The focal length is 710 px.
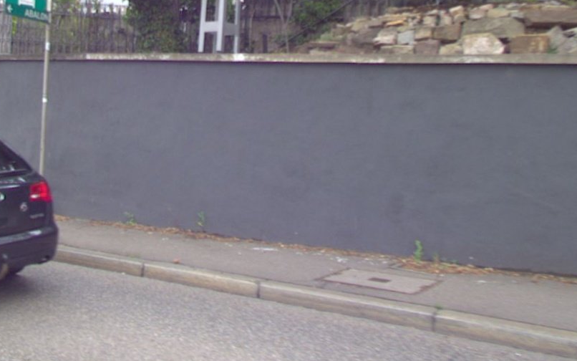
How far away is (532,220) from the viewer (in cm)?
626

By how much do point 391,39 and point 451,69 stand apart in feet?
4.07

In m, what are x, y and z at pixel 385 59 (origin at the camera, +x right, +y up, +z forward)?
(0.88, 1.10, 6.77)

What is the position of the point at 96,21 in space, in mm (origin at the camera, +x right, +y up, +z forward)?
(-3375, 2702, 12056)

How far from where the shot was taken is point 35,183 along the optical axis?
16.4 ft

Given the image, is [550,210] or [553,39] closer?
[550,210]

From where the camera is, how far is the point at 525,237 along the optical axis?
6.20 meters

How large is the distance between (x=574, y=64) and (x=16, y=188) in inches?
182

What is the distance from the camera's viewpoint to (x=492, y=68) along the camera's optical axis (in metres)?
6.40

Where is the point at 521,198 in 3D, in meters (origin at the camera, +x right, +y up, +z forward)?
(1.86, -0.12, 6.24)

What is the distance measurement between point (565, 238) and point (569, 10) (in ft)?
6.97

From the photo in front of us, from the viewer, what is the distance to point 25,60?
9.53m

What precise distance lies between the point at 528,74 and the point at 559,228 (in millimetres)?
1228

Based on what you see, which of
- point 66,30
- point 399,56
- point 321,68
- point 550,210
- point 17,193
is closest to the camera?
point 17,193

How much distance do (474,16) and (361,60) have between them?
1.26 m

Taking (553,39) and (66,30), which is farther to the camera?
(66,30)

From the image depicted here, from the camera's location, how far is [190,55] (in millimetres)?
7962

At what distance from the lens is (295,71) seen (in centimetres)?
731

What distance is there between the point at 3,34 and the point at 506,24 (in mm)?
8388

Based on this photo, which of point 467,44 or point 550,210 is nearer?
point 550,210

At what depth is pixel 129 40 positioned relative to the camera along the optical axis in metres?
12.1

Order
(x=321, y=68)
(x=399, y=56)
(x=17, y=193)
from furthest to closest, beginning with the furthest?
(x=321, y=68) → (x=399, y=56) → (x=17, y=193)

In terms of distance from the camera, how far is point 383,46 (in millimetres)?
7741
